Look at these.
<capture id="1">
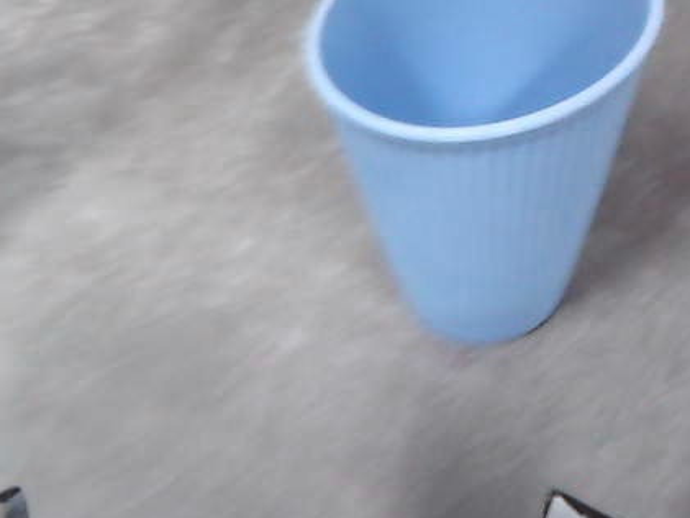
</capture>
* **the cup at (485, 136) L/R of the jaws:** Right
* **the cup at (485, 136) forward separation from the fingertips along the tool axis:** 5.3cm
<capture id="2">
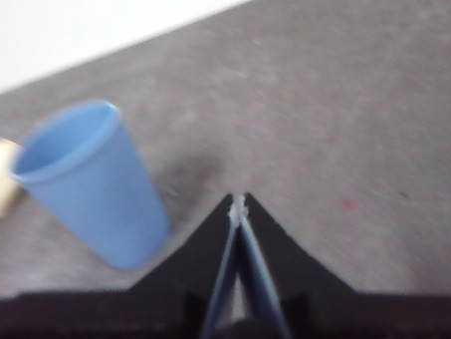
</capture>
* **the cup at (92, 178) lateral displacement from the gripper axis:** Left 9.5cm
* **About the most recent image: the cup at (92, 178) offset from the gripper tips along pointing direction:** 14.2cm
